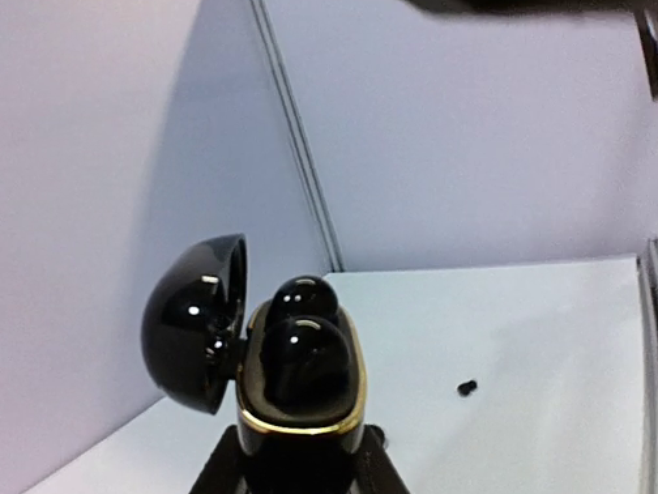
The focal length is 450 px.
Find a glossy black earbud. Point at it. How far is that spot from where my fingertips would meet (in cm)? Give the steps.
Where the fingertips would meet: at (298, 444), depth ≈ 9.3 cm
Glossy black earbud: at (304, 354), depth ≈ 7.1 cm
Forward = object depth − fingertip depth = 7.1 − 9.3 = -2.2 cm
Right of the fingertips ≈ 0.1 cm
Down from the fingertips ≈ -3.0 cm
Distance = √(forward² + right² + down²) = √((-2.2)² + 0.1² + (-3.0)²) = 3.7 cm
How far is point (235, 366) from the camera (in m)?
0.075
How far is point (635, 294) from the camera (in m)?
0.540
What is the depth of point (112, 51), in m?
0.701
